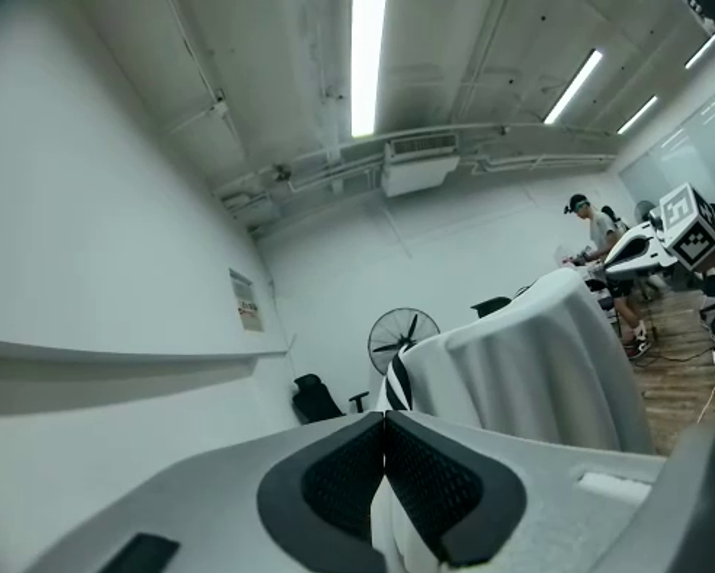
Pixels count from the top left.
Q1. What is the depth separation between the fan seen at (x=401, y=336) and the surface at (x=473, y=199), the farther of the two?
A1. roughly 0.85 meters

Q2. Can you tell me which is farther away, the surface at (x=278, y=167) or the surface at (x=359, y=197)?
A2. the surface at (x=359, y=197)

Q3. In terms of depth, which comes first from the camera: the surface at (x=473, y=279) or the surface at (x=500, y=191)?
A3. the surface at (x=473, y=279)

Q4. Looking at this photo, is the surface at (x=279, y=181) or the surface at (x=535, y=150) farther from where the picture was taken?
A4. the surface at (x=535, y=150)

Q5. If you stretched a string from the surface at (x=278, y=167) straight to the fan seen at (x=401, y=336), how long would it be?
A5. roughly 2.11 meters

Q6. What's the spatial distance between the surface at (x=500, y=191) and the surface at (x=359, y=197)?
A6. roughly 2.48 meters

